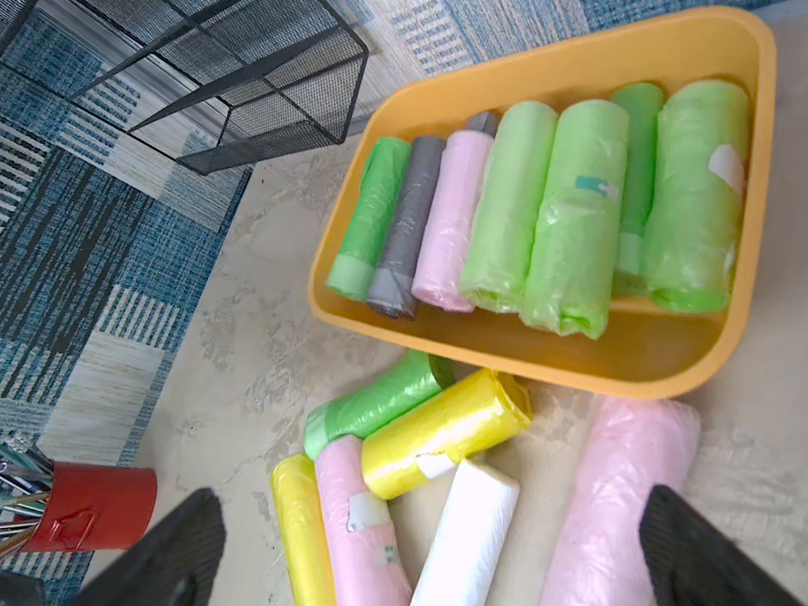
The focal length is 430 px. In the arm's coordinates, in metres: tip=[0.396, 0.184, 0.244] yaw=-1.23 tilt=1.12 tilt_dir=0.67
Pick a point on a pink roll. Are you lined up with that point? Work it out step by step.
Pink roll: at (371, 580)
Going straight down, the gripper lands at: (645, 546)
Error right in the picture ≈ -0.178 m
Error up in the picture ≈ -0.020 m
Picture right, in the arm's axes = (cos(yaw), sin(yaw)) = (cos(-1.23), sin(-1.23)) = (0.334, -0.942)
Picture up, in the arm's axes = (-sin(yaw), cos(yaw)) = (0.942, 0.334)
Move = error right × picture right + error up × picture up = -0.178 × (0.334, -0.942) + (-0.020) × (0.942, 0.334) = (-0.078, 0.161) m
New position = tip + move = (0.396, 0.184) + (-0.078, 0.161) = (0.318, 0.345) m
Length of the move = √((-0.078)² + 0.161²) = 0.179 m
Lined up (within 0.02 m)? 0.179 ≥ 0.02, so no
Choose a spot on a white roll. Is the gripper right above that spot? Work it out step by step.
White roll: at (456, 577)
Going straight down, the gripper lands at: (645, 546)
Error right in the picture ≈ -0.109 m
Error up in the picture ≈ -0.017 m
Picture right, in the arm's axes = (cos(yaw), sin(yaw)) = (cos(-1.23), sin(-1.23)) = (0.334, -0.942)
Picture up, in the arm's axes = (-sin(yaw), cos(yaw)) = (0.942, 0.334)
Move = error right × picture right + error up × picture up = -0.109 × (0.334, -0.942) + (-0.017) × (0.942, 0.334) = (-0.052, 0.097) m
New position = tip + move = (0.396, 0.184) + (-0.052, 0.097) = (0.344, 0.281) m
Length of the move = √((-0.052)² + 0.097²) = 0.110 m
Lined up (within 0.02 m)? 0.110 ≥ 0.02, so no
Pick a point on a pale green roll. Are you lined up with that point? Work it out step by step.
Pale green roll: at (503, 229)
Going straight down, the gripper lands at: (645, 546)
Error right in the picture ≈ -0.030 m
Error up in the picture ≈ 0.168 m
Picture right, in the arm's axes = (cos(yaw), sin(yaw)) = (cos(-1.23), sin(-1.23)) = (0.334, -0.942)
Picture up, in the arm's axes = (-sin(yaw), cos(yaw)) = (0.942, 0.334)
Move = error right × picture right + error up × picture up = -0.030 × (0.334, -0.942) + 0.168 × (0.942, 0.334) = (0.148, 0.084) m
New position = tip + move = (0.396, 0.184) + (0.148, 0.084) = (0.544, 0.268) m
Length of the move = √(0.148² + 0.084²) = 0.170 m
Lined up (within 0.02 m)? 0.170 ≥ 0.02, so no
